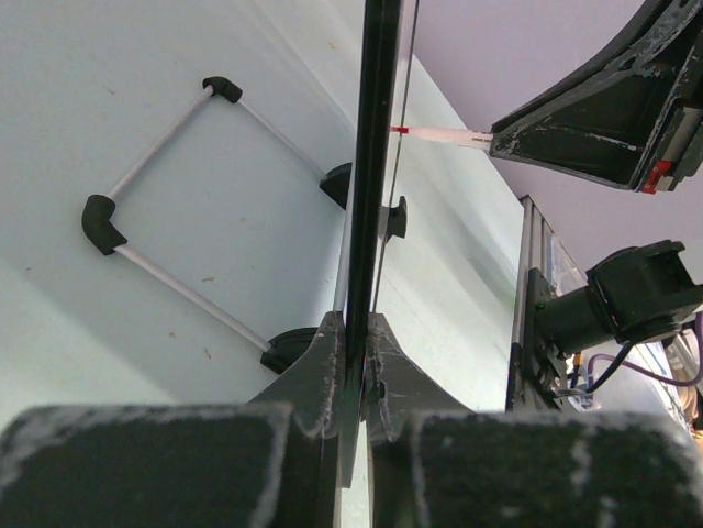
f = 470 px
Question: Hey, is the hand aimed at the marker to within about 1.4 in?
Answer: No.

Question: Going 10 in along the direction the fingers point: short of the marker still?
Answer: No.

